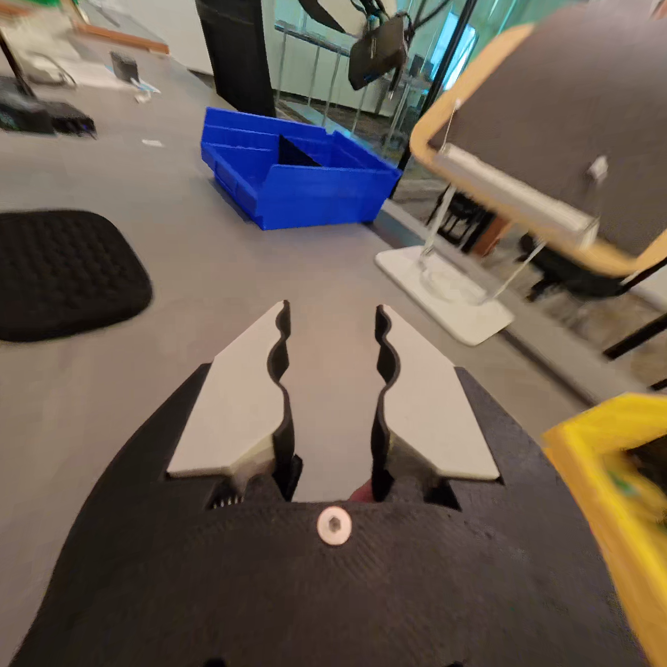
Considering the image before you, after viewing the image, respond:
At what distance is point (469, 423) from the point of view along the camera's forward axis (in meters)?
0.073

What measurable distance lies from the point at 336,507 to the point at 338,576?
0.010 metres

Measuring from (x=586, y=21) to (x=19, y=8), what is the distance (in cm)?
178.4

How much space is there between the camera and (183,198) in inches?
17.40

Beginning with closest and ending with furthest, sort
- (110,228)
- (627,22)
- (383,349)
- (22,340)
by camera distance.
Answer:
(383,349) → (22,340) → (110,228) → (627,22)

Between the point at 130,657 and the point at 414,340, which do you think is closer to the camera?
the point at 130,657

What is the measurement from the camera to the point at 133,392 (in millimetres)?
226

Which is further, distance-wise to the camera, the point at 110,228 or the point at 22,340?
the point at 110,228

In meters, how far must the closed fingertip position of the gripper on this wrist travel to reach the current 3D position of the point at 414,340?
0.058

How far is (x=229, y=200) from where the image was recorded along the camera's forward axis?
1.573ft

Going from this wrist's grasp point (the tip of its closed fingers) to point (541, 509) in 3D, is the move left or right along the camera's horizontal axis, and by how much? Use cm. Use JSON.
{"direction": "right", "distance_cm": 4.1}

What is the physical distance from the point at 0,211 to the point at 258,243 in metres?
0.279

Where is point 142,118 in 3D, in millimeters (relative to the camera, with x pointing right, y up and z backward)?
(-507, 569, -743)

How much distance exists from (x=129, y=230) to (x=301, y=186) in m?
0.239

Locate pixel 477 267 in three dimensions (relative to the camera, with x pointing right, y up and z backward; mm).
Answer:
(312, 143, -606)

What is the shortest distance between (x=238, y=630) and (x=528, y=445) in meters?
0.069

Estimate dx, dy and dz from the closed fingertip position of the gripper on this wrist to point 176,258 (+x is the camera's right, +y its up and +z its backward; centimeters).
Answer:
(-19.4, 7.8, -19.4)

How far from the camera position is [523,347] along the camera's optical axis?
0.449 meters

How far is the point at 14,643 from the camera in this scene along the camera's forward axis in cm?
13.4

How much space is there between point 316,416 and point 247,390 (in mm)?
189

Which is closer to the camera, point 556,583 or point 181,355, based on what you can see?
point 556,583

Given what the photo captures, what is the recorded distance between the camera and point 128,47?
120.8 centimetres

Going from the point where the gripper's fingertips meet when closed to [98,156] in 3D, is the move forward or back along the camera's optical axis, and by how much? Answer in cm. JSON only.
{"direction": "forward", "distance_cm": 29.6}

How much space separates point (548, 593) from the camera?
0.042 meters

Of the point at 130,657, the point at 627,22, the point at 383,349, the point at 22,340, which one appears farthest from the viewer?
the point at 627,22

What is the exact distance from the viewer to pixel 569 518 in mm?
55

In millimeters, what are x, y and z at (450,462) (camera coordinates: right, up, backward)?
(27, -30, -64)
